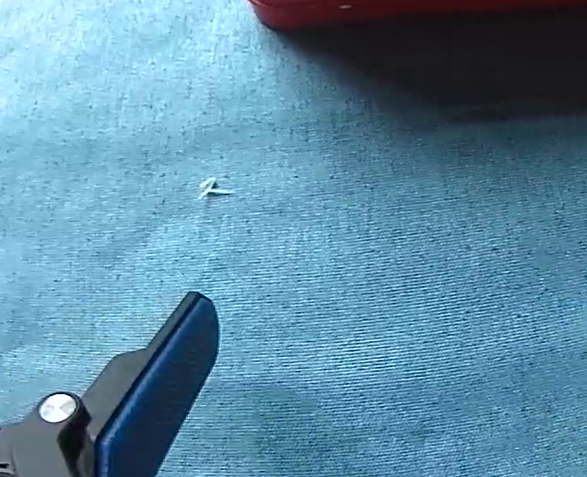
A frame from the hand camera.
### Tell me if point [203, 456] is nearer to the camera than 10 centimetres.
No

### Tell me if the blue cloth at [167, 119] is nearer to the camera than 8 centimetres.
No

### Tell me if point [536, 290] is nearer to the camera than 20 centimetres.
Yes

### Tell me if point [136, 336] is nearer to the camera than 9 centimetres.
No

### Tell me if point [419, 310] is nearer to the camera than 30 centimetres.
Yes

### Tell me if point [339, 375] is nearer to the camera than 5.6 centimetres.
No

